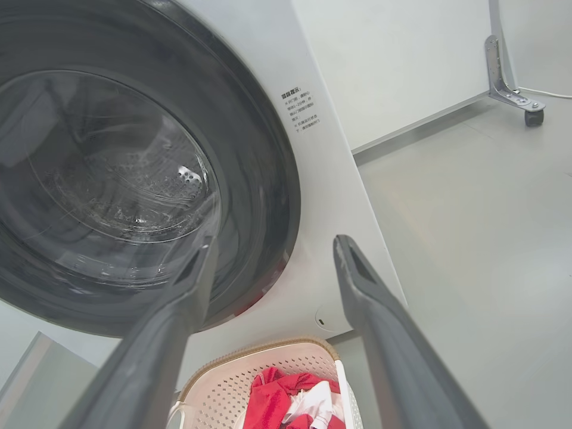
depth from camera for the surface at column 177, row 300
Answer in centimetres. Roughly 8.0 cm from the viewpoint.
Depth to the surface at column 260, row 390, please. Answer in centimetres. Somewhere near 46.5 cm.
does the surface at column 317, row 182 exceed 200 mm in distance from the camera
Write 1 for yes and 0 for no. 1
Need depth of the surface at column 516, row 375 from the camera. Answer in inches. The surface at column 516, row 375 sits about 15.9 in away.
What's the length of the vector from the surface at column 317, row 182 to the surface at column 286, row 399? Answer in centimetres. 33.8 cm or so.
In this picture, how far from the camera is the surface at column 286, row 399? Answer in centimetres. Approximately 43.6 cm.
